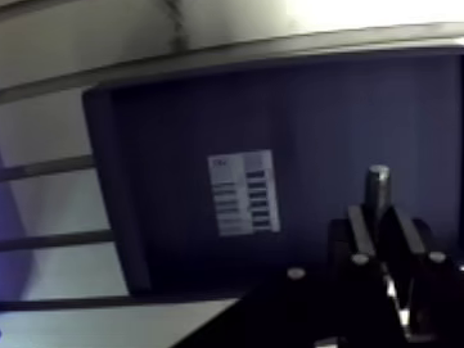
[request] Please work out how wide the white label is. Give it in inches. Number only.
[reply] 1.4
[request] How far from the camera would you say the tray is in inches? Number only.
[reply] 10.9
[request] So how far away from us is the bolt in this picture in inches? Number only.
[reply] 6.7
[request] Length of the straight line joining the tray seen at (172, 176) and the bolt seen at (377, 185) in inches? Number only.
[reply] 5.7
